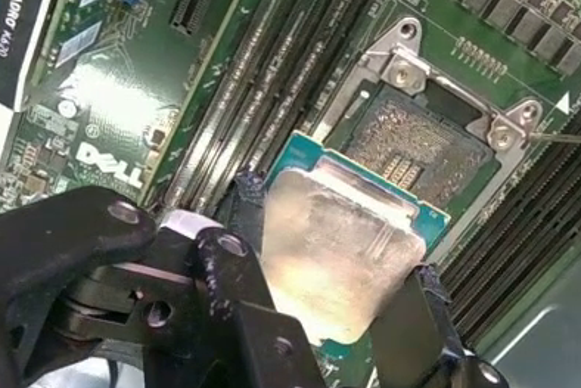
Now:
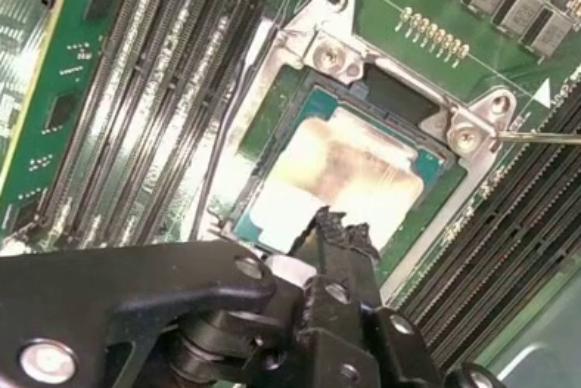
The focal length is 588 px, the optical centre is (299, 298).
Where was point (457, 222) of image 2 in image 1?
[492, 204]
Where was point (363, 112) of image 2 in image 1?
[423, 117]
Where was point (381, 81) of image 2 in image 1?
[438, 93]
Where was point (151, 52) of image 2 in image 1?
[263, 69]
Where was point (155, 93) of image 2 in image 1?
[261, 100]
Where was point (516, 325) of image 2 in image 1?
[536, 290]
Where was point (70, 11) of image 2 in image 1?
[220, 42]
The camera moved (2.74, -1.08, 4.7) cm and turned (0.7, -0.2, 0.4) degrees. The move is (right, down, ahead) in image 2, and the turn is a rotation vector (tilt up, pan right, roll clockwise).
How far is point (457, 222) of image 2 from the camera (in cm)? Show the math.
Match in image 1: (492, 204)
Lens distortion: small
Without the rotation = (492, 204) rotated by (-0.7, 0.2, -0.4) degrees = (493, 210)
Disparity in x = 493 - 457 = 36 px
Pixels from centre = 493 - 299 = 194 px
Depth = (focal length * move right - pixels from centre * move ahead) / disparity = (588 * 2.74 - 194 * 4.7) / 36 = (1611.12 - 911.8) / 36 = 699.32 / 36 = 19.4 cm
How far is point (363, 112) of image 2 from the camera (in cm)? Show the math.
Match in image 1: (423, 117)
Lens distortion: small
Without the rotation = (423, 117) rotated by (-0.7, 0.2, -0.4) degrees = (423, 124)
Disparity in x = 423 - 363 = 60 px
Pixels from centre = 423 - 299 = 124 px
Depth = (focal length * move right - pixels from centre * move ahead) / disparity = (588 * 2.74 - 124 * 4.7) / 60 = (1611.12 - 582.8) / 60 = 1028.32 / 60 = 17.1 cm
